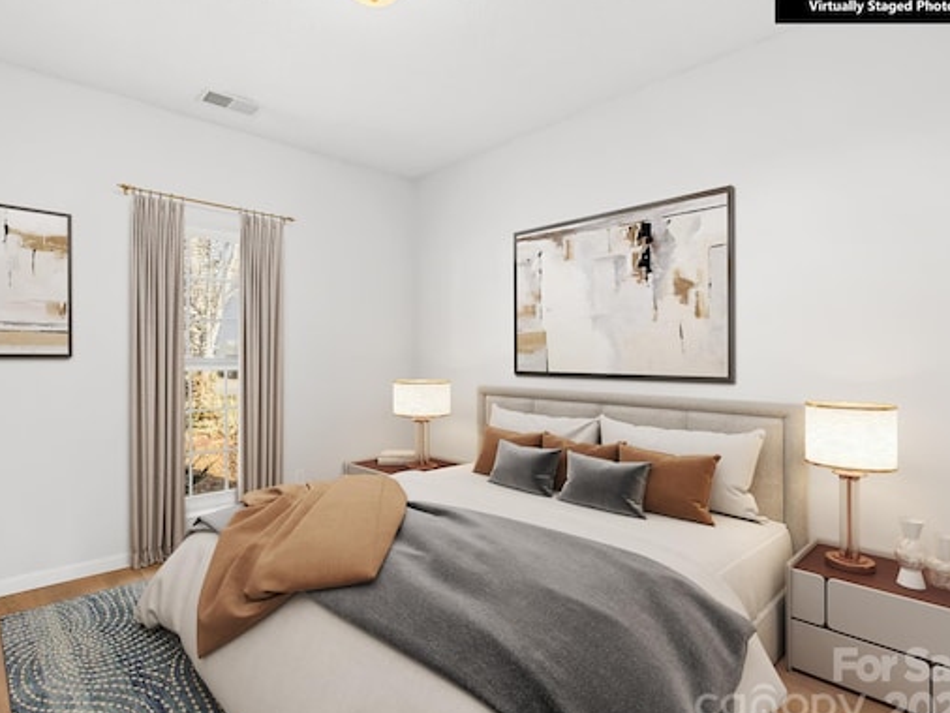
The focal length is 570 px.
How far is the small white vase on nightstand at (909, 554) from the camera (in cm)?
215.6
